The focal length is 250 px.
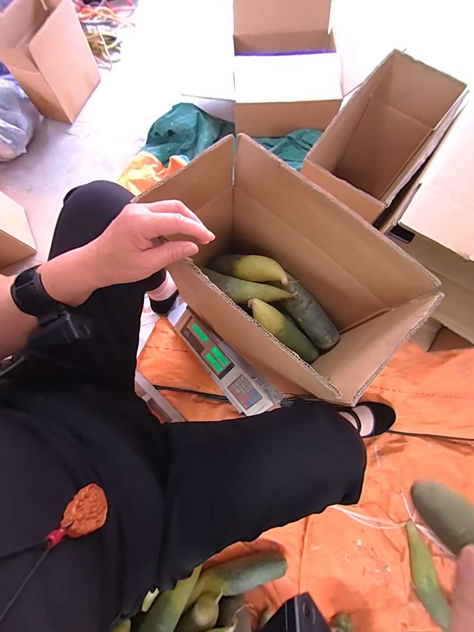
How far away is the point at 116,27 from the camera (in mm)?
1106

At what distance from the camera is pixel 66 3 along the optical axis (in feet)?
2.583

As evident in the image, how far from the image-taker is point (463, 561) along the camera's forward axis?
147 millimetres

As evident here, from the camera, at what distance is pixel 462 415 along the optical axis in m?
0.659

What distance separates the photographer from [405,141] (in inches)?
25.62

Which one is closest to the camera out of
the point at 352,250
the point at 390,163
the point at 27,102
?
the point at 352,250

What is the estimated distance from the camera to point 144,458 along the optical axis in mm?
343

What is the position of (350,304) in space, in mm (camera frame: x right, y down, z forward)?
(209, -21, 456)

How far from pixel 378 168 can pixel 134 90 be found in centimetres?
110.7

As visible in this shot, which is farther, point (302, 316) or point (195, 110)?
point (195, 110)

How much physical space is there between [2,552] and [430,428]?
84.5 centimetres

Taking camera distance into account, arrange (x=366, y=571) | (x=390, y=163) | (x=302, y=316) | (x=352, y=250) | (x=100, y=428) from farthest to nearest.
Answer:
(x=390, y=163)
(x=366, y=571)
(x=302, y=316)
(x=352, y=250)
(x=100, y=428)

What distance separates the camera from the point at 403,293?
339 millimetres

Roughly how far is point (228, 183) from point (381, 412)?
67.7 cm

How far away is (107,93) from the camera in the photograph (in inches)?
41.85

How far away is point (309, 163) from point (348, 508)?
811 mm

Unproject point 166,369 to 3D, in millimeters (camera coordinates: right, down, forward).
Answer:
(-202, 152, 711)

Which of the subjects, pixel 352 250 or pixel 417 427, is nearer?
pixel 352 250

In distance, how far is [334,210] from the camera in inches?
13.11

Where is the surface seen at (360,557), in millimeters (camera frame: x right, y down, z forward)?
(308, 603, 623)

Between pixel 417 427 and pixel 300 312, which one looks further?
pixel 417 427

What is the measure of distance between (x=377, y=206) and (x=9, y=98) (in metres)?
1.227

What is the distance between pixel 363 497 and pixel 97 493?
70.1 cm
